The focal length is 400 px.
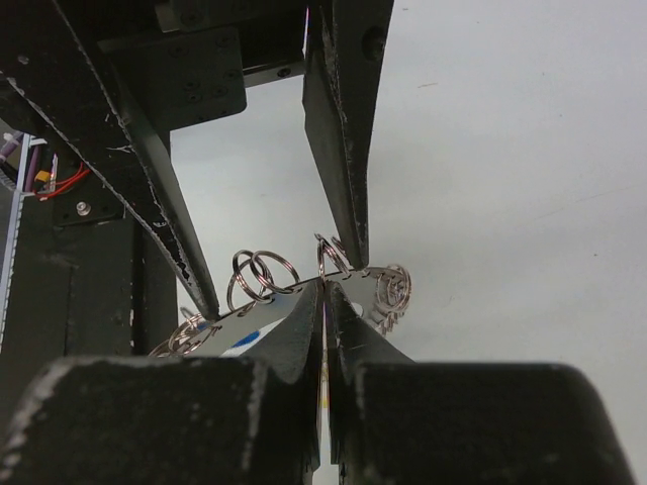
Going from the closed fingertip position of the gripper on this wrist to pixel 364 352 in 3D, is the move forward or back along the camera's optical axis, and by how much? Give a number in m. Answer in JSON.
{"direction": "back", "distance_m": 0.067}

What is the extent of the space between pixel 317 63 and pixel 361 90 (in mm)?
19

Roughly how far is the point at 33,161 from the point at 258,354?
49.7 cm

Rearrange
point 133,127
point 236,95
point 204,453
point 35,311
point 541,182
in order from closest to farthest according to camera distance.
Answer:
1. point 204,453
2. point 133,127
3. point 236,95
4. point 35,311
5. point 541,182

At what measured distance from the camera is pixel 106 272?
38.6 cm

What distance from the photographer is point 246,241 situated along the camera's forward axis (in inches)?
15.80

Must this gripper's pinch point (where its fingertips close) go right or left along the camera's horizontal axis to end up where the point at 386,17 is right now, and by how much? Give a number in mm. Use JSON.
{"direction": "right", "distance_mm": 18}

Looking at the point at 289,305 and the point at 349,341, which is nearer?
the point at 349,341

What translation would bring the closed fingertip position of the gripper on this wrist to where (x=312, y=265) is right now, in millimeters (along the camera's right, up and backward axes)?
(-14, -3, -241)

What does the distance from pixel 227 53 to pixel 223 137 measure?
33.0cm

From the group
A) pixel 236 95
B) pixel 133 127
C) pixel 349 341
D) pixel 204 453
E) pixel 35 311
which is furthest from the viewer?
pixel 35 311

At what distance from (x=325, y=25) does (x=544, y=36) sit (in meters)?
0.53

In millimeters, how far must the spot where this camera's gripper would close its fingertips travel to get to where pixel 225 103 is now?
88

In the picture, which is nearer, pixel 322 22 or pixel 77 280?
pixel 322 22

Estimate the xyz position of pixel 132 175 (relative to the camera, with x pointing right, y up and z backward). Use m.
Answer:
(-0.059, 0.021, -0.118)

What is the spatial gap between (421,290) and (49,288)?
360mm

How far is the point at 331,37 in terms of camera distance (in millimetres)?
116

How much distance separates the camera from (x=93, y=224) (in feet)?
1.33

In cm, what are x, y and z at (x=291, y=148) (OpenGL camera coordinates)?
(-4.1, 10.9, -44.6)

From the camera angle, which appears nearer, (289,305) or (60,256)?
(289,305)

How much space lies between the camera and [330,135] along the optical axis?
0.14 meters

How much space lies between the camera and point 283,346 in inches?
3.40

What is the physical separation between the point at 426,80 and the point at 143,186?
445 millimetres

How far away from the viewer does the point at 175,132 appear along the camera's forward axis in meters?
0.46

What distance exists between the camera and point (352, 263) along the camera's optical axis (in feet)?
0.53

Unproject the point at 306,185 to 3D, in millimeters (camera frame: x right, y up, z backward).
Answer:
(-23, 64, -426)

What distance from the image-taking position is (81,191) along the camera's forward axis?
1.376 feet
